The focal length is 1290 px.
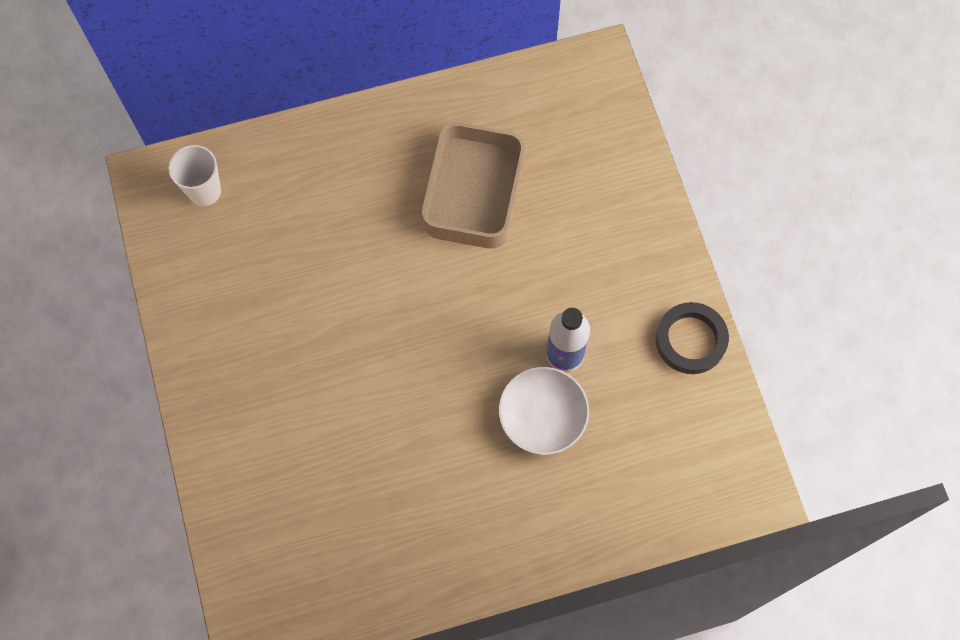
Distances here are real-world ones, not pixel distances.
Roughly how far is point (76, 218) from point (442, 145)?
1.20 meters

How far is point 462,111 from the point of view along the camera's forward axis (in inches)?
84.25

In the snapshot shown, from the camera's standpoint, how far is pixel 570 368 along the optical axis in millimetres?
1974

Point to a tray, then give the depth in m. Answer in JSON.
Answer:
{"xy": [473, 185], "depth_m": 2.093}

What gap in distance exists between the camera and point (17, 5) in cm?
310.8

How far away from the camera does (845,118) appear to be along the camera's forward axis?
3001 millimetres

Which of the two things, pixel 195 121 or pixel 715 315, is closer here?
pixel 715 315

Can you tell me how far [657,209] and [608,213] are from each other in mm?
80

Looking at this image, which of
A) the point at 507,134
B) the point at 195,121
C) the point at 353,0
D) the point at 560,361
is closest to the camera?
the point at 560,361

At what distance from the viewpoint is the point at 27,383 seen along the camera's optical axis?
2.80 m

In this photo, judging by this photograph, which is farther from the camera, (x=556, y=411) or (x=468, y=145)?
(x=468, y=145)

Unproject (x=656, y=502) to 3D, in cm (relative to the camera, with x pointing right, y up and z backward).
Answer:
(26.4, -27.3, -192.6)

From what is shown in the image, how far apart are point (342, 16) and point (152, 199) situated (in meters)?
0.63

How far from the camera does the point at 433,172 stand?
2.05 meters

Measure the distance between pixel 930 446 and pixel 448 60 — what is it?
131.9 centimetres

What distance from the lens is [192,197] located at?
204.4cm

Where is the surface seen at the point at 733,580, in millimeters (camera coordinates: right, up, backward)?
(317, -326, -1614)

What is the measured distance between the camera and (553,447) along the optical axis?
6.357 ft
